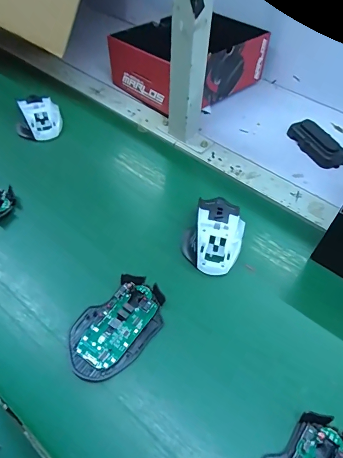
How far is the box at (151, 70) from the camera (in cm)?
65.5
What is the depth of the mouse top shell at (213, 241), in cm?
44.1
